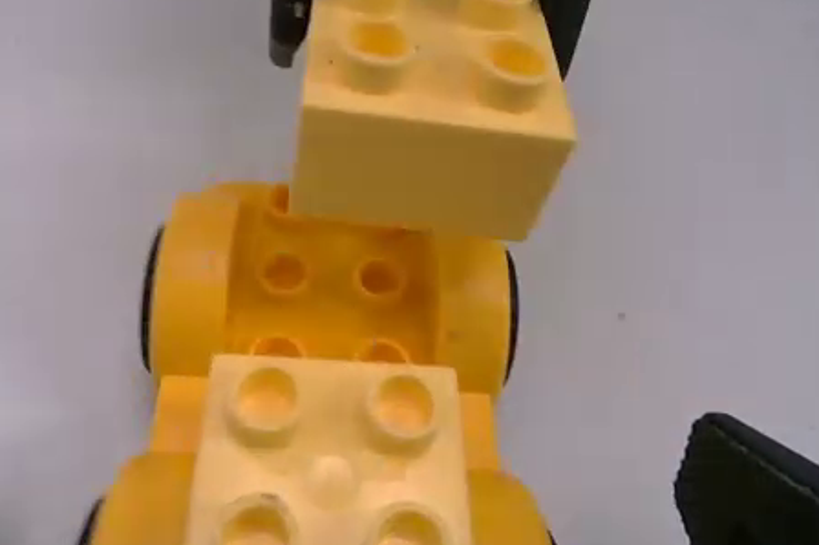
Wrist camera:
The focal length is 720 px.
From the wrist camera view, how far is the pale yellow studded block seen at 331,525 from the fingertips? 16 millimetres
